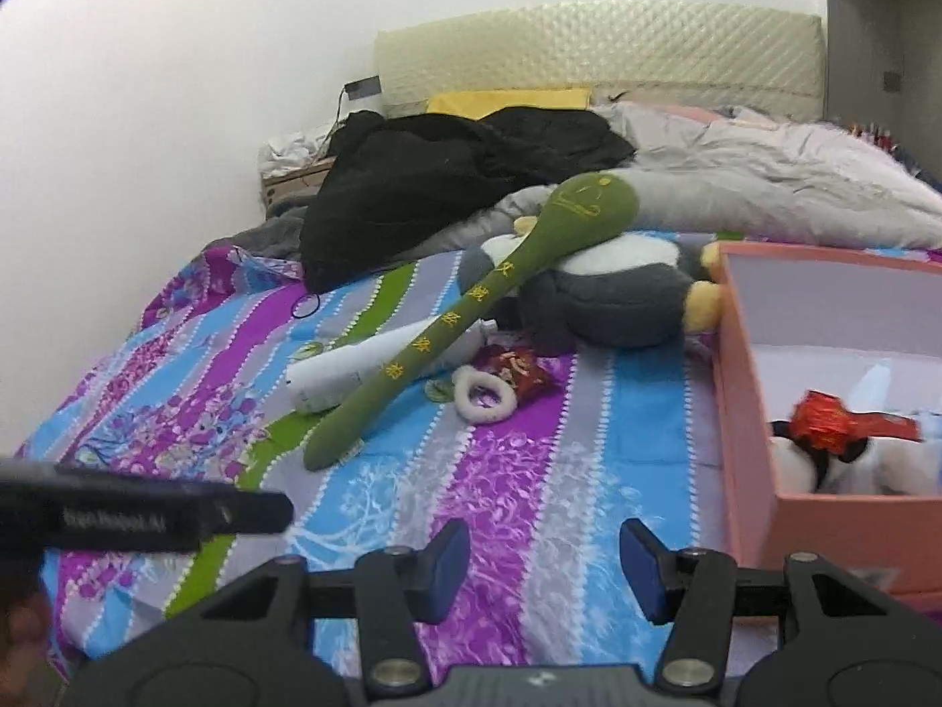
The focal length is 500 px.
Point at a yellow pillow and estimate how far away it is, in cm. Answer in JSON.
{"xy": [470, 103], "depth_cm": 163.0}
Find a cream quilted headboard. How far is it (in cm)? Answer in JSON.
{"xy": [709, 55], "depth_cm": 148.4}
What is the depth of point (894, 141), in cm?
149.7
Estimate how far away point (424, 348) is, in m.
0.46
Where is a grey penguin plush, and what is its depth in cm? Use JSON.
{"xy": [630, 291], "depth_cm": 44.6}
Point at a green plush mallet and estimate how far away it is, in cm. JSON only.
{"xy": [589, 209], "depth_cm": 49.1}
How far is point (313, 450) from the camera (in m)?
0.43
